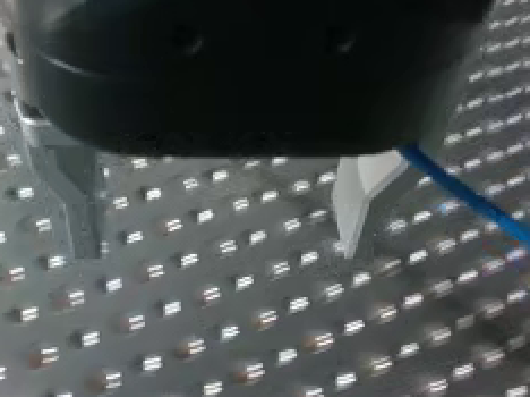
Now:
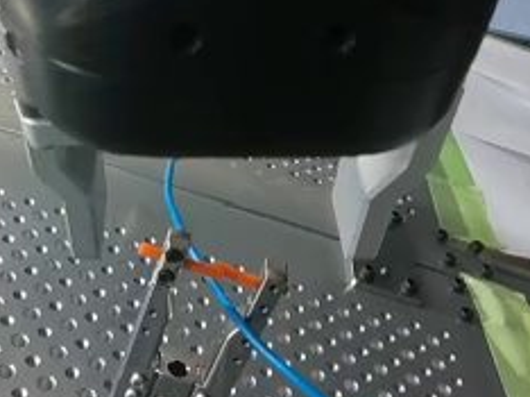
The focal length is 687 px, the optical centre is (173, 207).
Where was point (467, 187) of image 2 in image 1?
out of view
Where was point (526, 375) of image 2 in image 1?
out of view
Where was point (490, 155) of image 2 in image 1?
out of view
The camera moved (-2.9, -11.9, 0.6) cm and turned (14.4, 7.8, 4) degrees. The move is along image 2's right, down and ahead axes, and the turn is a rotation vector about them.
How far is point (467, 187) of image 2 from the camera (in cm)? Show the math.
In image 1: out of view, so can't triangulate
Depth by eye: about 62.1 cm
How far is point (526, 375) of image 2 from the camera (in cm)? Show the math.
In image 1: out of view, so can't triangulate
Depth by eye: about 43.3 cm
